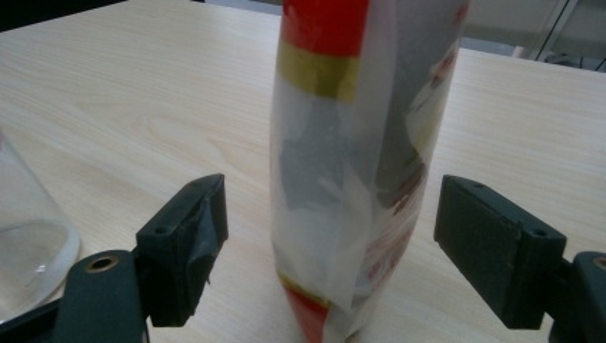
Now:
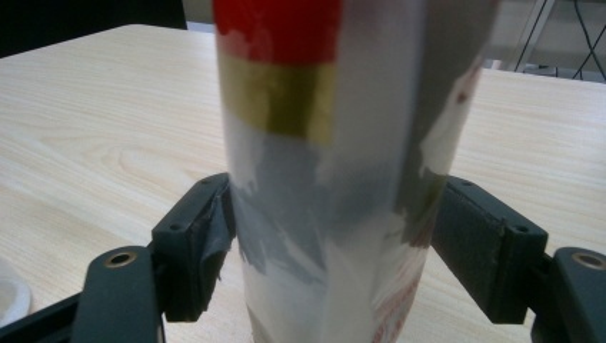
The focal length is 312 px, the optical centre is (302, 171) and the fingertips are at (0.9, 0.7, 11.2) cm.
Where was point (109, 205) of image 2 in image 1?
[140, 166]
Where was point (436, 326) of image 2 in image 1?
[427, 283]
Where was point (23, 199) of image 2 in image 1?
[64, 157]
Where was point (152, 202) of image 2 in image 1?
[178, 165]
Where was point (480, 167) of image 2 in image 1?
[483, 150]
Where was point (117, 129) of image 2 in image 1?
[145, 98]
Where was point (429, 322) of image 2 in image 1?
[421, 279]
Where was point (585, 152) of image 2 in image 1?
[588, 141]
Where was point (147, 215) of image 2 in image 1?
[175, 176]
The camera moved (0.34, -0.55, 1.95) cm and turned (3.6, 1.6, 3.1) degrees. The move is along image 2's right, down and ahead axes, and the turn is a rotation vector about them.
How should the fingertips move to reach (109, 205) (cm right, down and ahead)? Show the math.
Same point in image 1: (140, 166)
Lens distortion: small
Corrected for the turn = (140, 166) rotated by (-3.6, -1.6, -3.1) degrees = (129, 195)
Shift in x = 129 - 109 = 20 px
Pixels from centre = 129 - 302 = -173 px
Depth = (focal length × move right - pixels from centre × move ahead) / shift = (312 × 0.34 - (-173) × 1.95) / 20 = (106.08 - (-337.35)) / 20 = 443.43 / 20 = 22.2 cm
Right of the camera = (x - centre x) × depth / focal length = (109 - 302) × 22.2 / 312 = -13.7 cm
Down from the camera = (y - centre y) × depth / focal length = (205 - 171) × 22.2 / 312 = 2.4 cm
From the fingertips = (right, down, depth) - fingertips = (-13.7, 2.4, 22.2) - (0.9, 0.7, 11.2) = (-14.6, 1.7, 11.0) cm
If I closed now, would that point be between the fingertips? no
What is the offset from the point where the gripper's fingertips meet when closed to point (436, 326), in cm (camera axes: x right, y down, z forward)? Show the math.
Same point in image 1: (427, 283)
Lens distortion: small
Corrected for the turn = (427, 283) rotated by (-3.6, -1.6, -3.1) degrees = (426, 297)
Shift in y = 297 - 326 = -29 px
Pixels from centre = 297 - 171 = 126 px
Depth = (focal length × move down - pixels from centre × move ahead) / shift = (312 × (-0.55) - 126 × 1.95) / (-29) = (-171.6 - 245.7) / (-29) = -417.3 / (-29) = 14.4 cm
Right of the camera = (x - centre x) × depth / focal length = (436 - 302) × 14.4 / 312 = 6.2 cm
Down from the camera = (y - centre y) × depth / focal length = (326 - 171) × 14.4 / 312 = 7.2 cm
From the fingertips = (right, down, depth) - fingertips = (6.2, 7.2, 14.4) - (0.9, 0.7, 11.2) = (5.3, 6.5, 3.2) cm
If I closed now, would that point be between the fingertips? no
